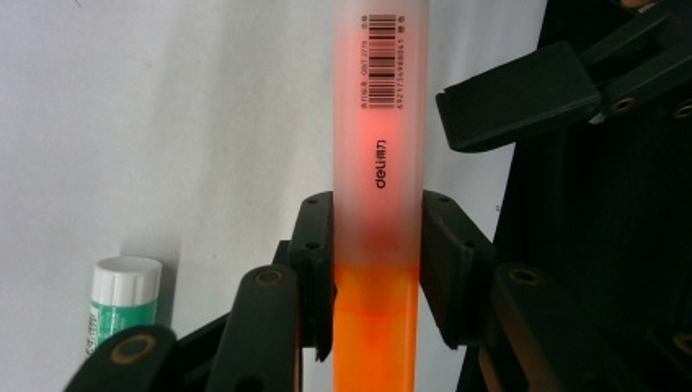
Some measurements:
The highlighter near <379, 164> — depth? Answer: 7.7 cm
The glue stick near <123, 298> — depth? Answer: 14.1 cm
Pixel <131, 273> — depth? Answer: 14.2 cm
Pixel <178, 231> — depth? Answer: 16.5 cm
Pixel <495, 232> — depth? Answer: 19.4 cm
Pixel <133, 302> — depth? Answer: 14.3 cm
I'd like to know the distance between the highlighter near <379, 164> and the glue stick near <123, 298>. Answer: 12.6 cm
